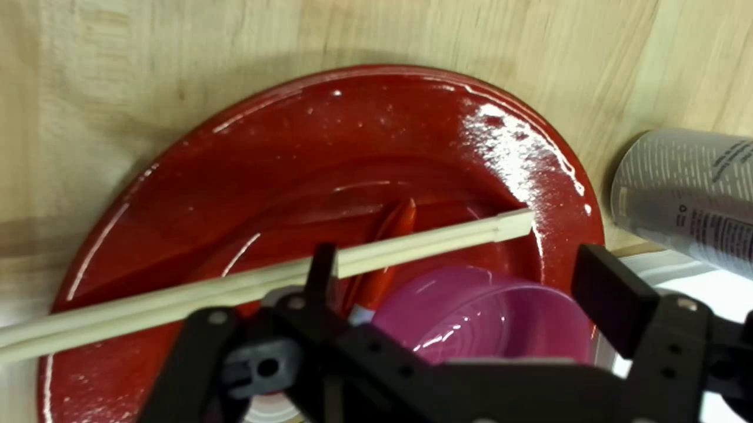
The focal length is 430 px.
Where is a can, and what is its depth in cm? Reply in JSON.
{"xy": [688, 194], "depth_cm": 20.7}
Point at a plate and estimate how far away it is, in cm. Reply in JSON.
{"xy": [329, 128], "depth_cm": 15.9}
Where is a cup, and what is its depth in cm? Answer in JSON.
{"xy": [482, 316], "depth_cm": 23.4}
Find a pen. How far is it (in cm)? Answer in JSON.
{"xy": [377, 288], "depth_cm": 19.5}
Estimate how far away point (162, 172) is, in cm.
14.0
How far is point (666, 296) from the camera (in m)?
0.120
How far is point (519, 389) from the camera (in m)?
0.086
